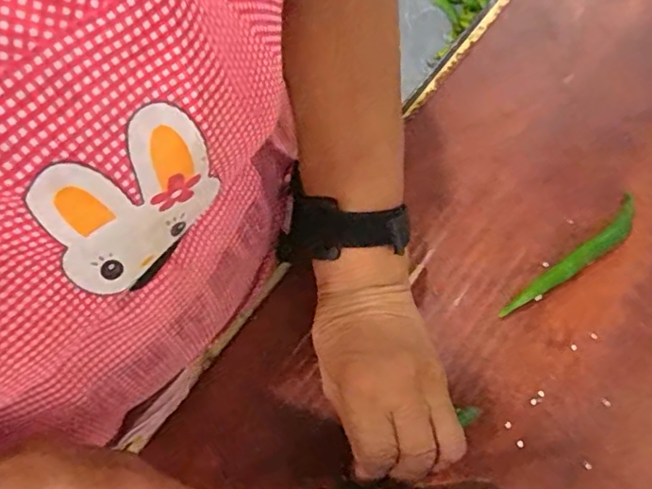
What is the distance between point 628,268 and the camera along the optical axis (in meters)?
0.383

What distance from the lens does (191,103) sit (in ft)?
0.604

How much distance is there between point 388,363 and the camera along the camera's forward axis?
291mm

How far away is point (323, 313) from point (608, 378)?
0.194 m

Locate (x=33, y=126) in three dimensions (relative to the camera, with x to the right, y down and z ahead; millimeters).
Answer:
(-79, -31, 157)

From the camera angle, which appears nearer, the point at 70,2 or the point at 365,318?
the point at 70,2

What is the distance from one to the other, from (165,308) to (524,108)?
31.9cm

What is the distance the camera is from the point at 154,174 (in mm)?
187

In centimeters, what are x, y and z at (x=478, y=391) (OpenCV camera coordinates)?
(9.9, 9.6, 35.5)

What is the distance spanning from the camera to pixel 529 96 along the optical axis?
0.448m

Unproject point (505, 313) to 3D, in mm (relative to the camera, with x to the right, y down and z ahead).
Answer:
(123, 48, 376)

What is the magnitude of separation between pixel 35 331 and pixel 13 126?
81 millimetres

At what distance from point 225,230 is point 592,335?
0.250 meters

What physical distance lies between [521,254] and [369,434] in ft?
0.596

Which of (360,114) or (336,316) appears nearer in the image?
(360,114)

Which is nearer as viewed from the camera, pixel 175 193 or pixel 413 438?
pixel 175 193

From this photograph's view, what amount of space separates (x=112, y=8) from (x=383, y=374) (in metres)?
0.205

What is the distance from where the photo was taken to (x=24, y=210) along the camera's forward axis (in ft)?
0.556

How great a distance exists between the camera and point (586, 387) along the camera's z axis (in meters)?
0.356

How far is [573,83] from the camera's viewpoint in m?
0.448

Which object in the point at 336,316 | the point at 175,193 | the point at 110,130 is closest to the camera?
the point at 110,130

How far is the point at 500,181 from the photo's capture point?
0.419m

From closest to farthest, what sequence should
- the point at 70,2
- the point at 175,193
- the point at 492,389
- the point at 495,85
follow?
the point at 70,2
the point at 175,193
the point at 492,389
the point at 495,85
